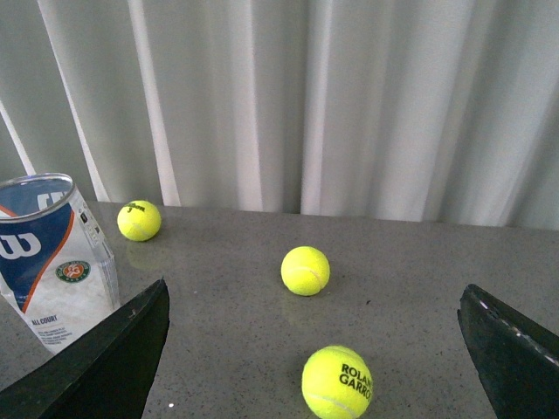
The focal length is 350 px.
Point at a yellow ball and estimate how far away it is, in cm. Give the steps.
Location: (138, 220)
Endpoints: (139, 201), (139, 241)
Size in pixels = 241 − 201 = 40 px
Real size ≈ 6.8 cm
Depth = focal length × real size ÷ size in pixels = 350 × 6.8 ÷ 40 = 59.5 cm
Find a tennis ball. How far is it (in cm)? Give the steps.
Location: (336, 383)
Endpoints: (301, 382), (372, 382)
Size in pixels = 372 − 301 = 71 px
Real size ≈ 6.5 cm
Depth = focal length × real size ÷ size in pixels = 350 × 6.5 ÷ 71 = 32.0 cm
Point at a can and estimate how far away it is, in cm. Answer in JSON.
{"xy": [58, 283], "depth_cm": 30.3}
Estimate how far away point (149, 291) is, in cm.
9.0
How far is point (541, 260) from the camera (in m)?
0.565
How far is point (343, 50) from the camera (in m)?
0.521
